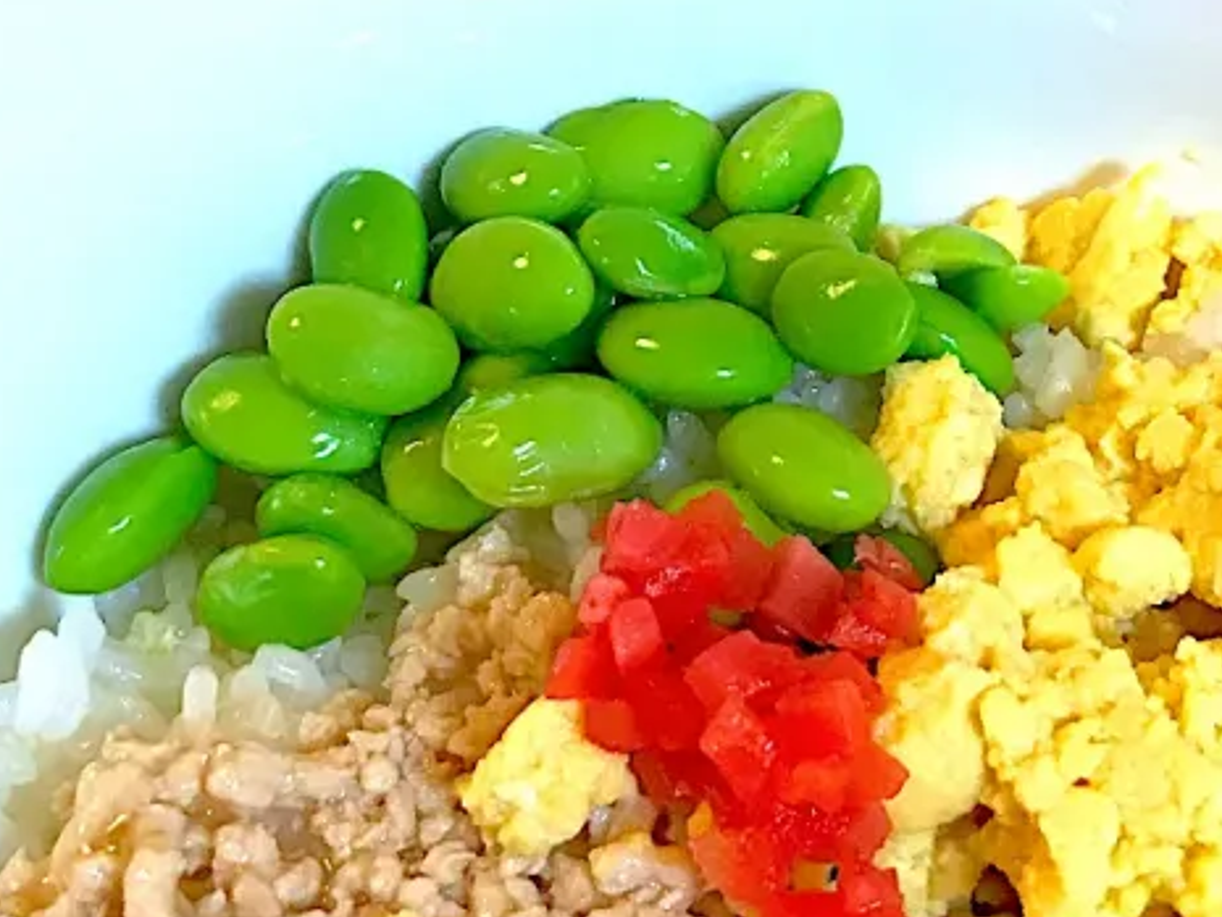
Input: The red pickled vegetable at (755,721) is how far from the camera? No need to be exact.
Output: Around 11 in.
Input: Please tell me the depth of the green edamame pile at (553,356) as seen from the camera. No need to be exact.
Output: Around 12 in.
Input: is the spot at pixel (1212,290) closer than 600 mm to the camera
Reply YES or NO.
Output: YES.
